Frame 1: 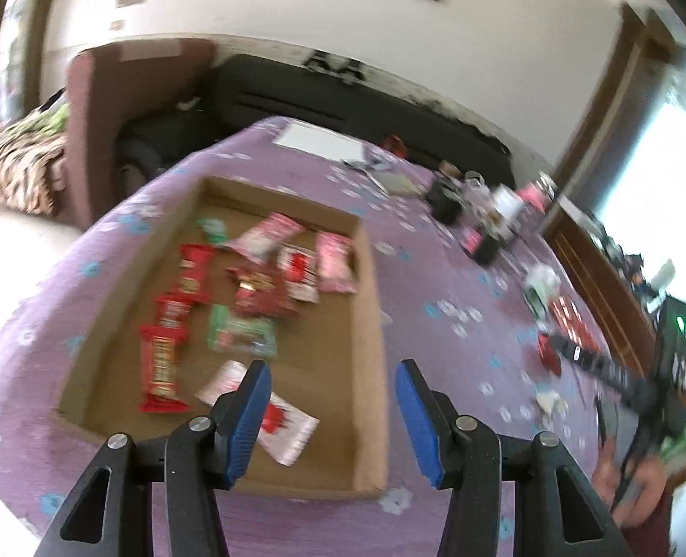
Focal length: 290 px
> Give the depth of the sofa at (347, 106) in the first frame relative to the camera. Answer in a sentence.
The sofa at (347, 106) in the first frame appears at a camera distance of 136.0 centimetres.
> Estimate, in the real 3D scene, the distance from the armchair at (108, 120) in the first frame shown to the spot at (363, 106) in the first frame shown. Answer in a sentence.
The segment joining the armchair at (108, 120) in the first frame shown and the spot at (363, 106) in the first frame shown has a length of 123.6 centimetres.
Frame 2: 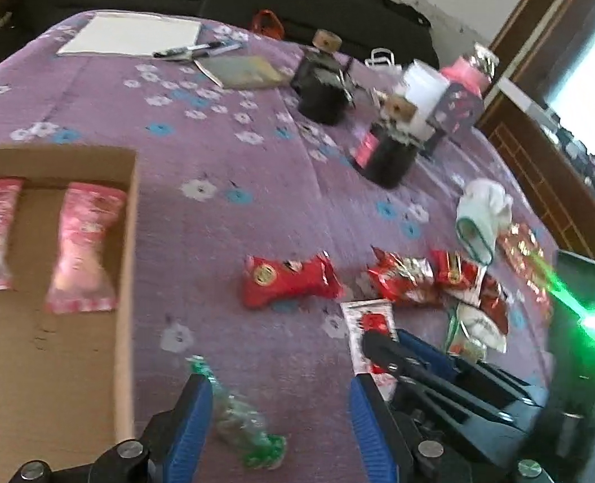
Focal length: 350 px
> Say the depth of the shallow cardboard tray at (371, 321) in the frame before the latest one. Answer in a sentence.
The depth of the shallow cardboard tray at (371, 321) in the frame before the latest one is 24.9 centimetres.
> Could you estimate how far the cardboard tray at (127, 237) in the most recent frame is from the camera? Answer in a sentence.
From the look of it, the cardboard tray at (127, 237) in the most recent frame is 18.2 centimetres from the camera.
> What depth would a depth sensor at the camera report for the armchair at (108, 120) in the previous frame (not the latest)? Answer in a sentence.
The camera is separated from the armchair at (108, 120) in the previous frame (not the latest) by 80.7 centimetres.
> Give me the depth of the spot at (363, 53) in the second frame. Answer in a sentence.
From the lens, the spot at (363, 53) in the second frame is about 133.4 centimetres away.
